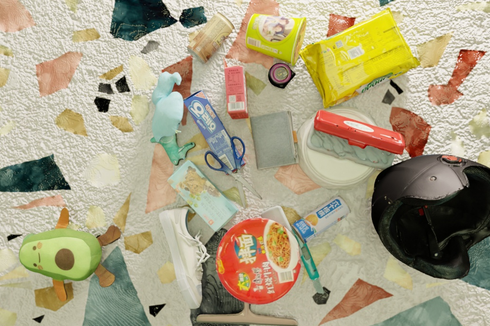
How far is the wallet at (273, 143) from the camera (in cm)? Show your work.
Edge pixels: (270, 113), (278, 166)
True size ≈ 13.0 cm
Apparent size = √((278 - 270)² + (166 - 113)²) = 54 px
Focal length ≈ 440 px
Depth = focal length · true size / apparent size = 440 · 13.0 / 54 = 105.9 cm
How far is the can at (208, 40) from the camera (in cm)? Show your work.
Edge pixels: (226, 17), (195, 56)
True size ≈ 11.9 cm
Apparent size = √((226 - 195)² + (56 - 17)²) = 50 px
Depth = focal length · true size / apparent size = 440 · 11.9 / 50 = 104.7 cm
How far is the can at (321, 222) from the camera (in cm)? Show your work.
Edge pixels: (297, 233), (346, 203)
True size ≈ 13.6 cm
Apparent size = √((346 - 297)² + (233 - 203)²) = 57 px
Depth = focal length · true size / apparent size = 440 · 13.6 / 57 = 105.0 cm
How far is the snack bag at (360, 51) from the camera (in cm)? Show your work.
Edge pixels: (311, 79), (403, 37)
True size ≈ 23.3 cm
Apparent size = √((403 - 311)² + (79 - 37)²) = 101 px
Depth = focal length · true size / apparent size = 440 · 23.3 / 101 = 101.5 cm
